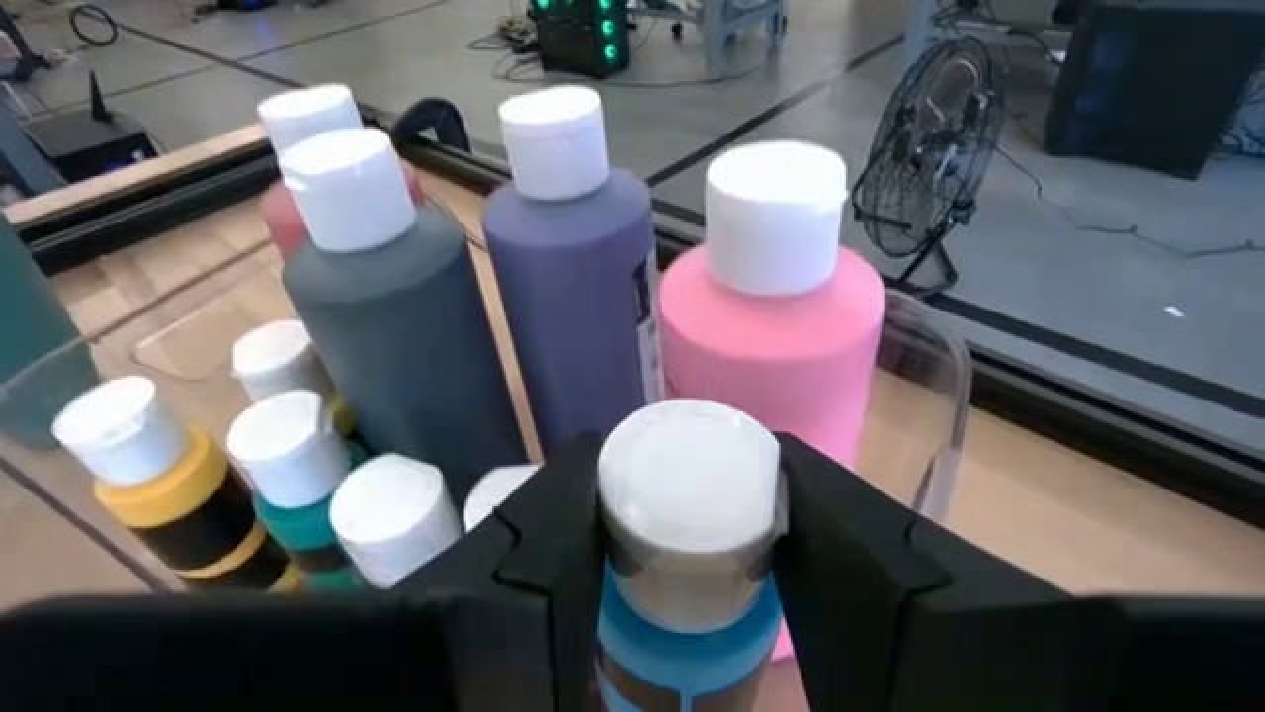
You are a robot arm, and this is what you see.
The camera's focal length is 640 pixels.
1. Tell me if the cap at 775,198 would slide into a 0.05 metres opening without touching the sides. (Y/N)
Y
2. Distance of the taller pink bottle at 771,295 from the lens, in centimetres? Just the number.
13
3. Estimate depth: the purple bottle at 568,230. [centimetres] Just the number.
17
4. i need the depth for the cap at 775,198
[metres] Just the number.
0.12
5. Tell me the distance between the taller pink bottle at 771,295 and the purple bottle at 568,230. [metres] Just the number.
0.06
